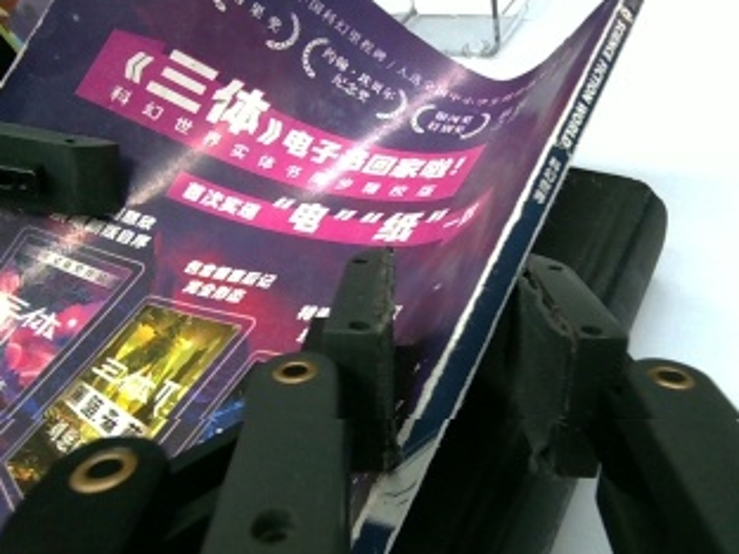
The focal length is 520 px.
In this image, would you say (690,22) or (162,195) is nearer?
(162,195)

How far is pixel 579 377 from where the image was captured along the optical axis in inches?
2.75

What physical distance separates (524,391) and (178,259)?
127mm

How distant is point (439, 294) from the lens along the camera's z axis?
102mm

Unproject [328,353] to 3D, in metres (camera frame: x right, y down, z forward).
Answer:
(-0.006, 0.011, 0.074)

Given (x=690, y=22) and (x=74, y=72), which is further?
(x=690, y=22)

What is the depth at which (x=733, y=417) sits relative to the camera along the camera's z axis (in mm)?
57

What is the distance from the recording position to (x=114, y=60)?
0.594 feet

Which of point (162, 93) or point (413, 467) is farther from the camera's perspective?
point (162, 93)

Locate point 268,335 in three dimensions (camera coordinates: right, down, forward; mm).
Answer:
(-28, 16, 149)

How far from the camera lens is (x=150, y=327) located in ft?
0.54

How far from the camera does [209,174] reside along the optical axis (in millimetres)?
182

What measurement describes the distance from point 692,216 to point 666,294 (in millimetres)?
39

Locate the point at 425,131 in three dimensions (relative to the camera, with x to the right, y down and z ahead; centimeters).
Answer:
(1.9, -4.9, 17.3)

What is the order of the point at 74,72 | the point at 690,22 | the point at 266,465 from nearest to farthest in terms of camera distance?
the point at 266,465
the point at 74,72
the point at 690,22

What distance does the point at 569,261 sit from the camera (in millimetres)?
135

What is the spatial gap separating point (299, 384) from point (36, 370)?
0.14 metres

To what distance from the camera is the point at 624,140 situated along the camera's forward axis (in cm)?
21.4

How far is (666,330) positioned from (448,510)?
96 mm

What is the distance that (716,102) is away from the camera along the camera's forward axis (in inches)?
8.41

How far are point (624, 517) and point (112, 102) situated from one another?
0.630 ft

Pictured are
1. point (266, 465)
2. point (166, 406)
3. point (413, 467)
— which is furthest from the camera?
point (166, 406)

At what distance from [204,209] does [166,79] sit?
0.05 m
